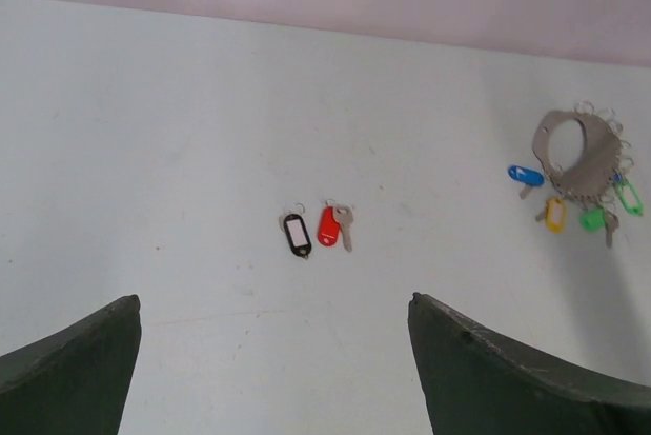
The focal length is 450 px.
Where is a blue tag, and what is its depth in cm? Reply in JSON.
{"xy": [523, 174], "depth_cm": 58.3}
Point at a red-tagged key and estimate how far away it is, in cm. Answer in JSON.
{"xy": [327, 234], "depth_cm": 48.3}
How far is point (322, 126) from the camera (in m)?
0.545
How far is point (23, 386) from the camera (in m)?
0.081
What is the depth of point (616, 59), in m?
0.724
